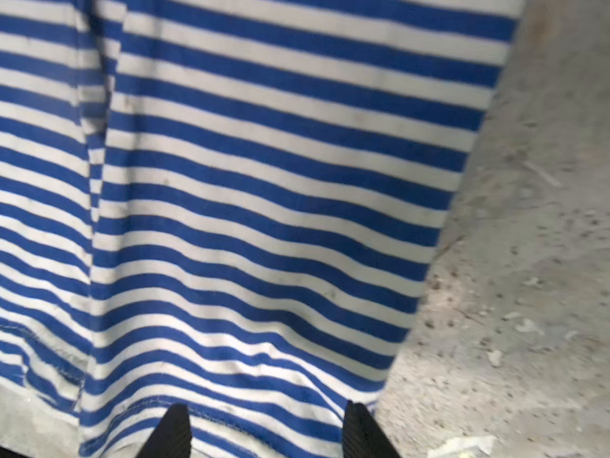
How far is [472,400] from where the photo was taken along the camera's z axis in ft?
0.413

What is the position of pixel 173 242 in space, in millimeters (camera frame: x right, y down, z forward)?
(-44, 4, 117)

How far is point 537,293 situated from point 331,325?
5.9cm

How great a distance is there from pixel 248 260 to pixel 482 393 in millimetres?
83

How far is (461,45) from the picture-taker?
91mm

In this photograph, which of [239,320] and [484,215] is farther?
[239,320]

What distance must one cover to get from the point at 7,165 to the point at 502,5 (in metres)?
0.153

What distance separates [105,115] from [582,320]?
0.149 m

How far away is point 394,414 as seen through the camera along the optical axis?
132 millimetres

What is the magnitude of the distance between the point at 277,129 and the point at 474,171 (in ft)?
0.174

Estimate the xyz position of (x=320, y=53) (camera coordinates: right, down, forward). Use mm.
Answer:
(3, -42, 93)

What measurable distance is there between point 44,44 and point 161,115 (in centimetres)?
4.1

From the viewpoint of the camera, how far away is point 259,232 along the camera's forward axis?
0.113 m

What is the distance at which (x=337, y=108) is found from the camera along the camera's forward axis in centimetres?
9.8

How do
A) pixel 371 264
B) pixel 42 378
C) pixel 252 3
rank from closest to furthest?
pixel 252 3, pixel 371 264, pixel 42 378

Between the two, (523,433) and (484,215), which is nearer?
(484,215)

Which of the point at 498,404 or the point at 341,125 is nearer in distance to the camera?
the point at 341,125

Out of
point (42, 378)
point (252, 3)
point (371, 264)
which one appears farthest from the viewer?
point (42, 378)

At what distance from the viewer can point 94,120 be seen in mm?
105

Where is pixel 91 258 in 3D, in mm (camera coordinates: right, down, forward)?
(-77, 10, 124)

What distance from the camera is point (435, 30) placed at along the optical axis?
90mm

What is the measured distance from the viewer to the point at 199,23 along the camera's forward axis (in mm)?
92

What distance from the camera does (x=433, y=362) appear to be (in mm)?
123
